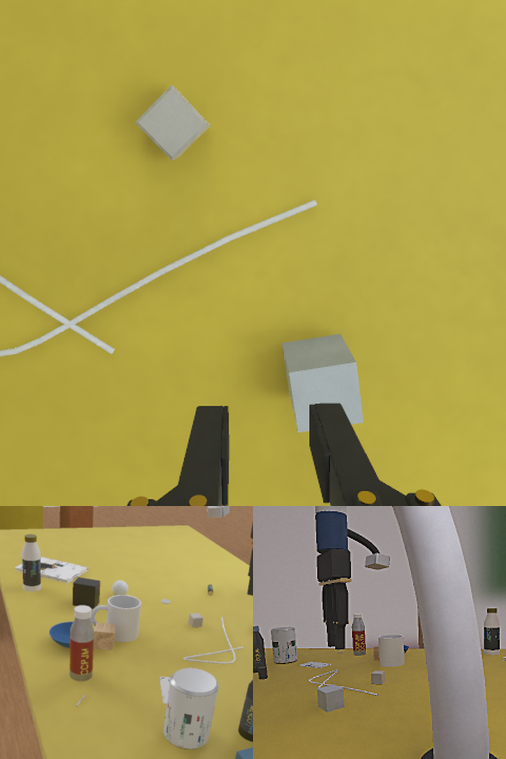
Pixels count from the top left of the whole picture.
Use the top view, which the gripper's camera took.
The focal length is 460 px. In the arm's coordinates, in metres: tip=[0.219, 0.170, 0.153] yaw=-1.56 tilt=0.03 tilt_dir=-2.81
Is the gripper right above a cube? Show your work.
Cube: at (322, 378)
Where the gripper would land: (255, 318)
Gap right in the image ≈ 0.033 m
Gap up in the image ≈ -0.019 m
Image right, in the arm's axes = (cos(yaw), sin(yaw)) = (cos(-1.56), sin(-1.56)) = (0.011, -1.000)
Image up, in the arm's axes = (-sin(yaw), cos(yaw)) = (1.000, 0.011)
Move = gap right × image right + gap up × image up = 0.033 × (0.011, -1.000) + (-0.019) × (1.000, 0.011) = (-0.019, -0.033) m
Goal = tip + move = (0.219, 0.170) + (-0.019, -0.033) = (0.200, 0.137) m
Length of the move = √((-0.019)² + (-0.033)²) = 0.038 m
Lined up (within 0.02 m)? 0.038 ≥ 0.02, so no
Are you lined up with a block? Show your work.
Block: at (173, 123)
Where the gripper would land: (255, 318)
Gap right in the image ≈ -0.040 m
Gap up in the image ≈ 0.112 m
Image right, in the arm's axes = (cos(yaw), sin(yaw)) = (cos(-1.56), sin(-1.56)) = (0.011, -1.000)
Image up, in the arm's axes = (-sin(yaw), cos(yaw)) = (1.000, 0.011)
Move = gap right × image right + gap up × image up = -0.040 × (0.011, -1.000) + 0.112 × (1.000, 0.011) = (0.112, 0.041) m
Goal = tip + move = (0.219, 0.170) + (0.112, 0.041) = (0.331, 0.211) m
Length of the move = √(0.112² + 0.041²) = 0.119 m
Lined up (within 0.02 m)? 0.119 ≥ 0.02, so no
